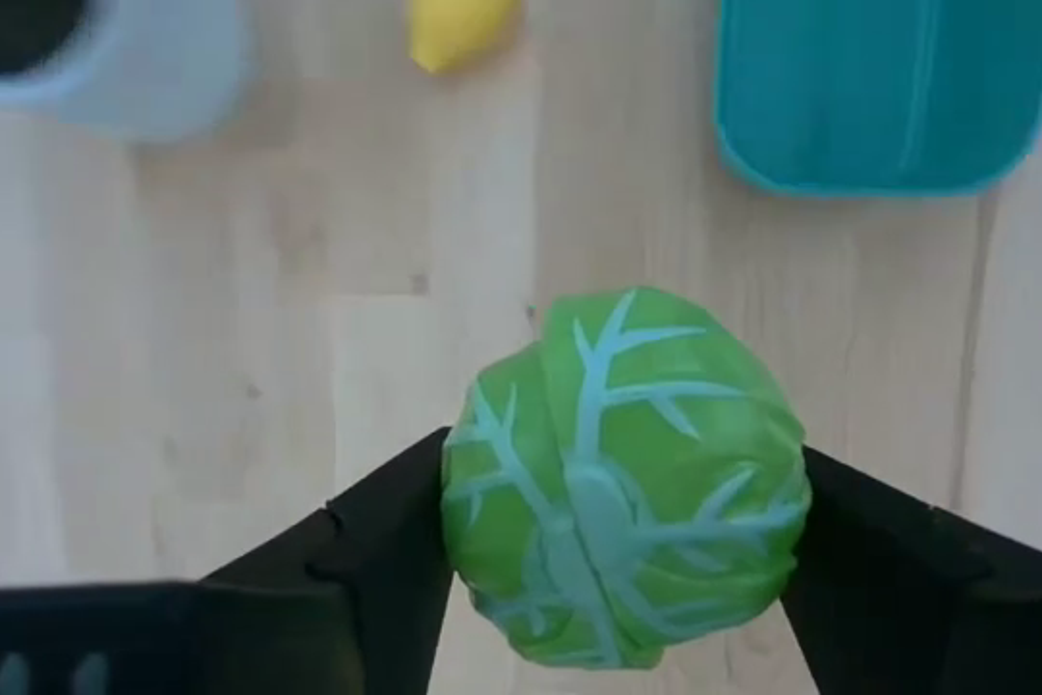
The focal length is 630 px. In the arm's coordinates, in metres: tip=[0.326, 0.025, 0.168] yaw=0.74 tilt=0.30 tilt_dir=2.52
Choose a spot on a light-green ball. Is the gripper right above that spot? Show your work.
Light-green ball: at (620, 479)
Where the gripper would land: (615, 463)
Error right in the image ≈ 0.000 m
Error up in the image ≈ 0.007 m, after correcting for the viewing angle (in raw pixels, the point is below the landing spot)
Image right, in the arm's axes = (cos(yaw), sin(yaw)) = (cos(0.74), sin(0.74)) = (0.738, 0.674)
Image up, in the arm's axes = (-sin(yaw), cos(yaw)) = (-0.674, 0.738)
Move = error right × image right + error up × image up = 0.000 × (0.738, 0.674) + 0.007 × (-0.674, 0.738) = (-0.005, 0.005) m
New position = tip + move = (0.326, 0.025) + (-0.005, 0.005) = (0.321, 0.030) m
Length of the move = √((-0.005)² + 0.005²) = 0.007 m
Lined up (within 0.02 m)? 0.007 < 0.02, so yes
